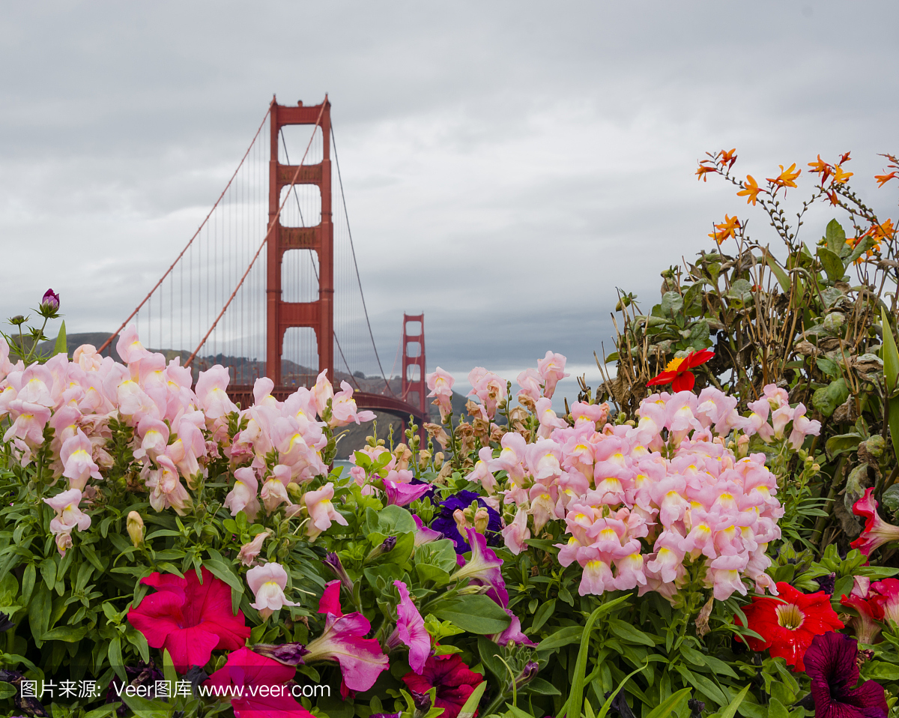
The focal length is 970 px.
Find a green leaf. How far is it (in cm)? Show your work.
Location: (473, 614)
Opposite edges: (437, 606), (509, 620)
Size in the image = sqrt((509 - 437)^2 + (620 - 606)^2) = 73 px
True size: about 4.9 cm
Depth = focal length * true size / size in the image = 970 * 4.9 / 73 = 65.1 cm
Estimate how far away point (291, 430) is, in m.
0.595
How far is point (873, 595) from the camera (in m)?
0.774
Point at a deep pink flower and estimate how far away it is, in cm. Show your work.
Location: (189, 618)
Opposite edges: (129, 609), (249, 635)
Size in the image = sqrt((249 - 129)^2 + (635 - 609)^2) = 123 px
True size: about 7.3 cm
Depth = focal length * true size / size in the image = 970 * 7.3 / 123 = 57.6 cm
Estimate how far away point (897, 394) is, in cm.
87.9
